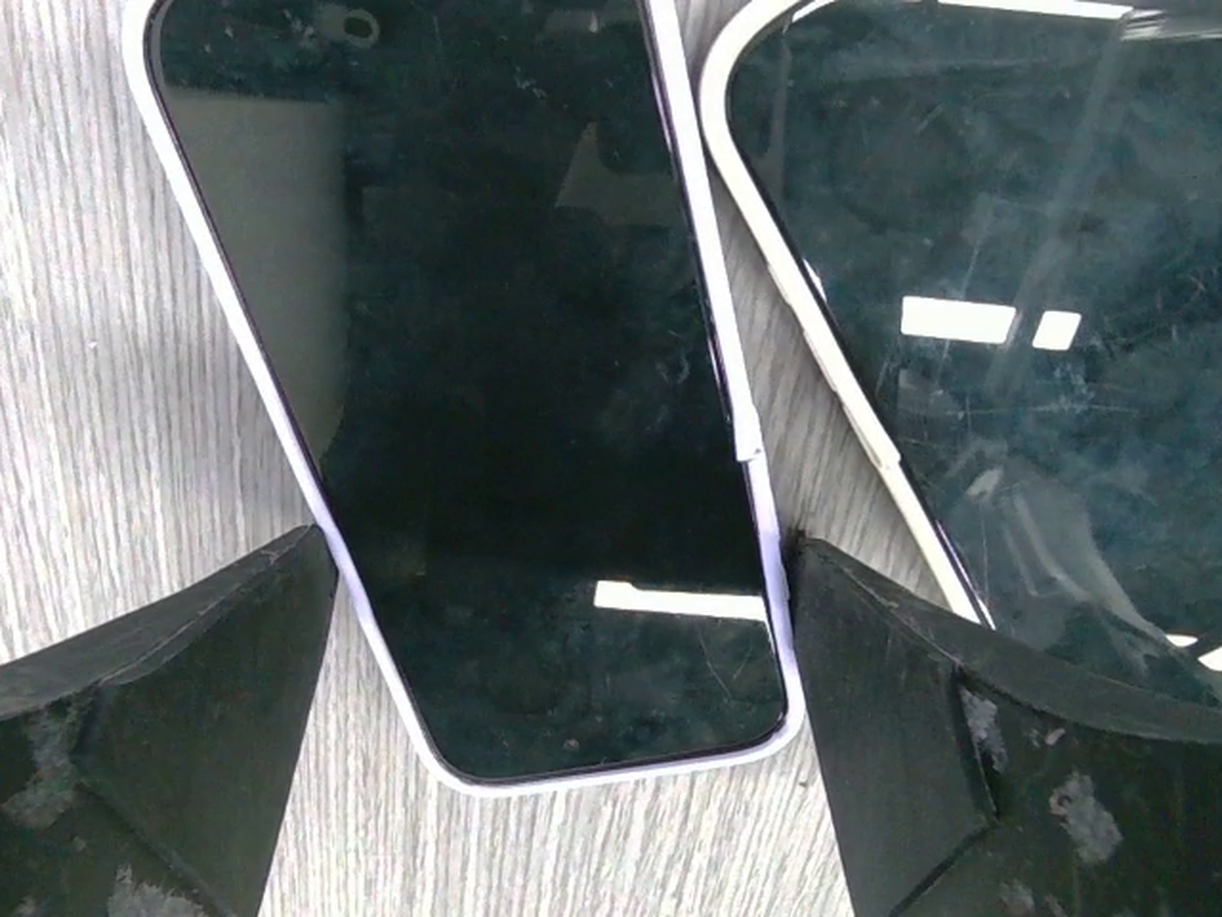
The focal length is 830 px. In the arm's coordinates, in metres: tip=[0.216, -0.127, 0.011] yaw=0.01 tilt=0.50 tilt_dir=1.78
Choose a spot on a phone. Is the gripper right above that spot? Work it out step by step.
Phone: pixel (436, 167)
Where the gripper would land: (556, 554)
Error right in the image ≈ -0.016 m
Error up in the image ≈ 0.066 m
Image right, in the arm's axes = (cos(yaw), sin(yaw)) = (cos(0.01), sin(0.01)) = (1.000, 0.010)
Image up, in the arm's axes = (-sin(yaw), cos(yaw)) = (-0.010, 1.000)
Move = error right * image right + error up * image up = -0.016 * (1.000, 0.010) + 0.066 * (-0.010, 1.000) = (-0.017, 0.066) m
Target = tip + move = (0.216, -0.127) + (-0.017, 0.066) = (0.199, -0.061) m
Distance to move = sqrt((-0.017)^2 + 0.066^2) = 0.068 m
Lined up (within 0.02 m)? 0.068 >= 0.02, so no
